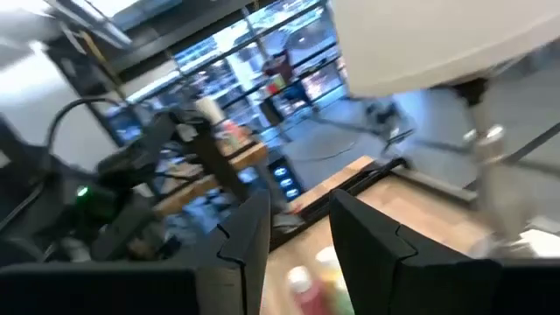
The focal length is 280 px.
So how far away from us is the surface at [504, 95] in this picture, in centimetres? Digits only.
260
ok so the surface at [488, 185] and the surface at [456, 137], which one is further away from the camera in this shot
surface at [456, 137]
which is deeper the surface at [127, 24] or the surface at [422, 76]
surface at [127, 24]
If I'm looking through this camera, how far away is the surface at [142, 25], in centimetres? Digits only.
429
